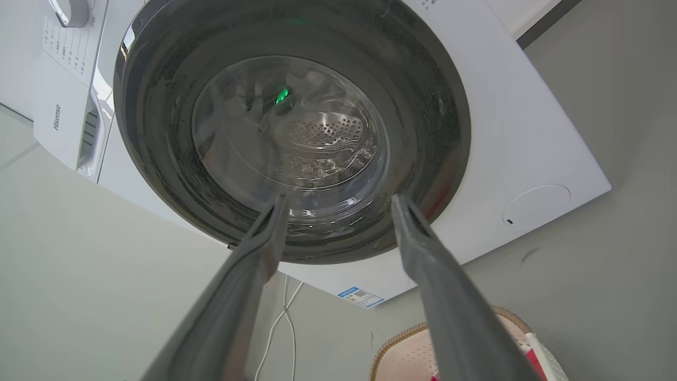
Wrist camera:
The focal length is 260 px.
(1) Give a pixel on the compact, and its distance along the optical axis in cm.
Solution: Compact not found
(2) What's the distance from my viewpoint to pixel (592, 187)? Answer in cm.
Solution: 43.5 centimeters
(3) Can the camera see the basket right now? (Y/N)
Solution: Y
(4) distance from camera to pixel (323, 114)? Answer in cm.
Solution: 41.6 centimeters
